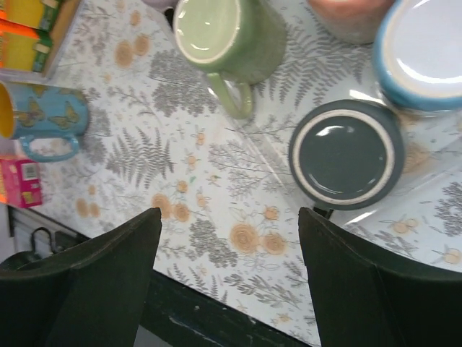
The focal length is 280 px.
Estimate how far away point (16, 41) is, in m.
0.453
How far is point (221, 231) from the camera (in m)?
0.387
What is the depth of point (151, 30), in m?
0.393
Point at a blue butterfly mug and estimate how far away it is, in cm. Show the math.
Pixel: (36, 111)
Edges: (38, 161), (46, 85)
Size in pixels = √((46 - 38)² + (161 - 85)²) = 76 px
Actual size ≈ 11.9 cm
Depth = focal length × actual size / size in pixels = 280 × 11.9 / 76 = 43.8 cm
